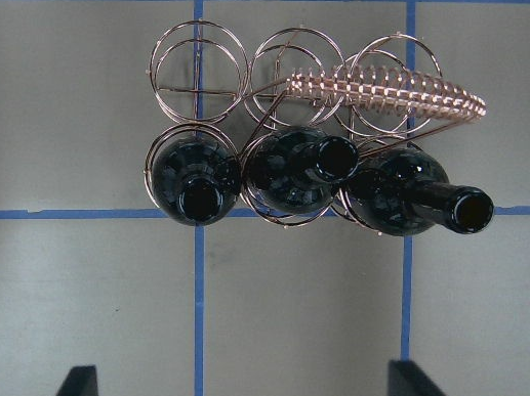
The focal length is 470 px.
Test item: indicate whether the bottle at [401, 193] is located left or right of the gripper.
right

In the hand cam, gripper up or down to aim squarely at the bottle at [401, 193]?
up

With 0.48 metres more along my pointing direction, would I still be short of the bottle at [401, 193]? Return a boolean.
False

